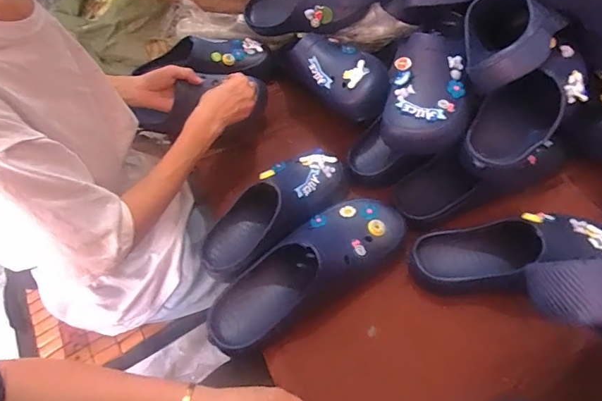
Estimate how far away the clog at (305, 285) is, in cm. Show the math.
Endpoints: (208, 334), (398, 212)
Actual size ~ 32.2 cm
Size in the image = sqrt((398 - 208)**2 + (334 - 212)**2) = 226 px
Focal length ~ 410 px
Depth = focal length * actual size / size in the image = 410 * 32.2 / 226 = 58.4 cm
